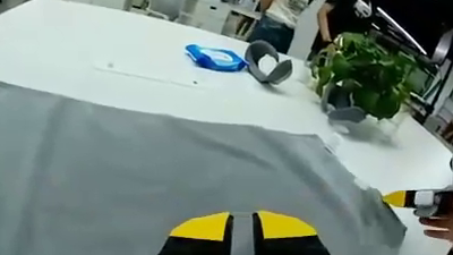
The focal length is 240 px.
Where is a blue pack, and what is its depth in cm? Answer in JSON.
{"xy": [211, 59], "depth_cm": 66.1}
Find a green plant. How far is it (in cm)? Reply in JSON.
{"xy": [372, 74], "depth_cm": 67.5}
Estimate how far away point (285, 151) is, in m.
0.451
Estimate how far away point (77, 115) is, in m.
0.291
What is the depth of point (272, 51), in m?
0.804
